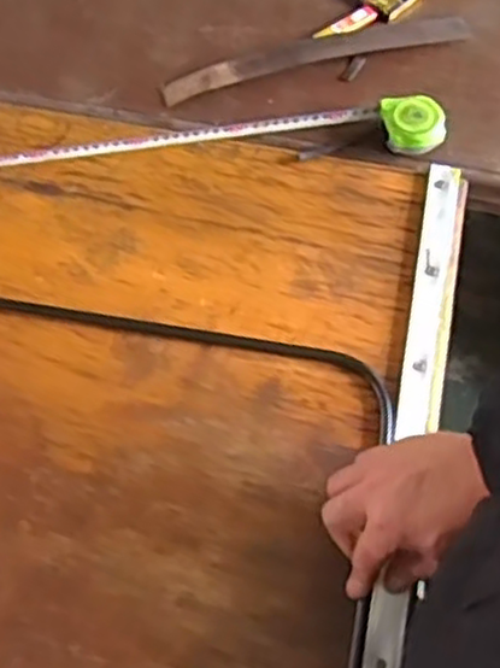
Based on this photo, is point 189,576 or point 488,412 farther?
point 189,576

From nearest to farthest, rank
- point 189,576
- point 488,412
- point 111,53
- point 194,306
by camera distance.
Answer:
point 488,412, point 189,576, point 194,306, point 111,53

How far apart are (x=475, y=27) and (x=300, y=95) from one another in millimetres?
208

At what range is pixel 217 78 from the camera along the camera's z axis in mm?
826

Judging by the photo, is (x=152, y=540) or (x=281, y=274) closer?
(x=152, y=540)

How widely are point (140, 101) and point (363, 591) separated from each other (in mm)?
509

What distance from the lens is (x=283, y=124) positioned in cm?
81.1

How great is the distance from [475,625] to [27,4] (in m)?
0.794

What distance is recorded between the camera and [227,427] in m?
0.713

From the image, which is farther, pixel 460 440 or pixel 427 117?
pixel 427 117

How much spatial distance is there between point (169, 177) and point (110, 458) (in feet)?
0.913

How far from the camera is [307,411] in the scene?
716 millimetres

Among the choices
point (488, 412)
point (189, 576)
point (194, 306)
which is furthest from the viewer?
point (194, 306)

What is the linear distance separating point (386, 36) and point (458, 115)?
11.9 centimetres

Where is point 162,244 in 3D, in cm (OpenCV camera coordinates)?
(-8.3, -8.5, 78.1)

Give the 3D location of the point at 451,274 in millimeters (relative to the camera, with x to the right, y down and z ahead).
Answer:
(182, -54, 753)

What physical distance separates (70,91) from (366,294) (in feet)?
1.219

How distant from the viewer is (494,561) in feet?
1.279

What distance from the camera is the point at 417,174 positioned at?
0.793 m

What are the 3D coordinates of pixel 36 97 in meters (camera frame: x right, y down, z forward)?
(-0.221, -0.245, 0.844)

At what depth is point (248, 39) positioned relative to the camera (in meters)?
0.863

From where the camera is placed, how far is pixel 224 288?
2.494ft

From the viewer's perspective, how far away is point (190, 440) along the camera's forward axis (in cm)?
71.0
